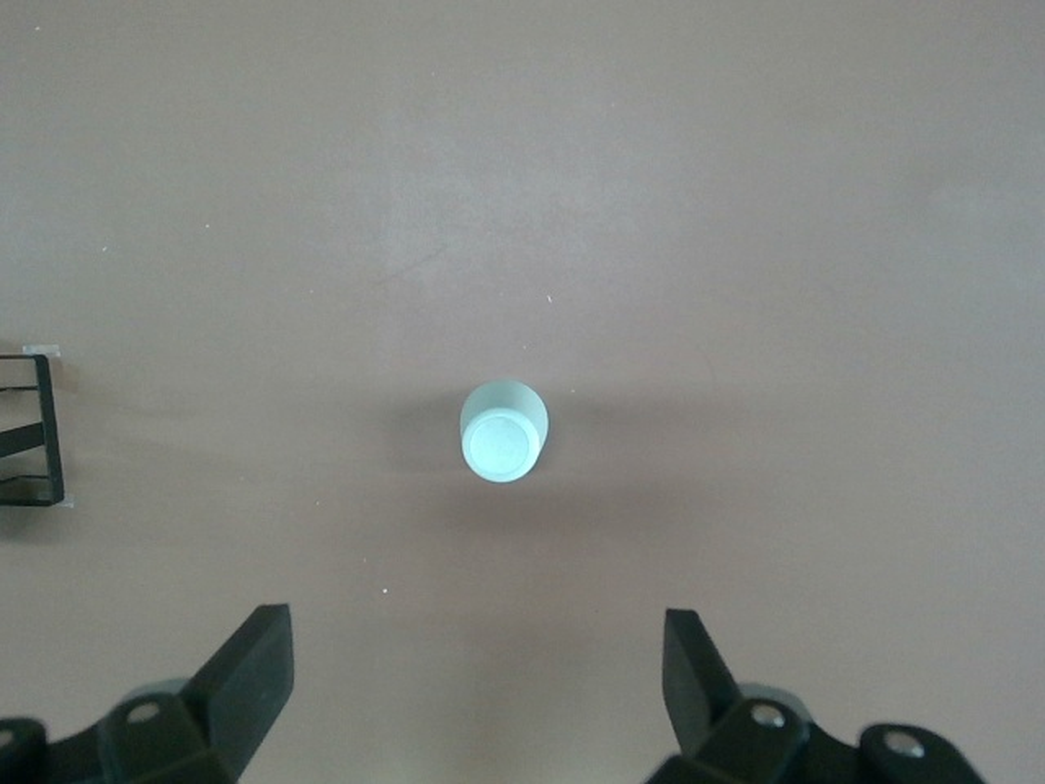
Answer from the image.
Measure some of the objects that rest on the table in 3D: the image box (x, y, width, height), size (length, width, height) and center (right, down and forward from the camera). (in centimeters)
light blue cup: [460, 379, 89, 104], [6.4, 6.2, 8.6], [-1.3, 2.7, 50.0] cm

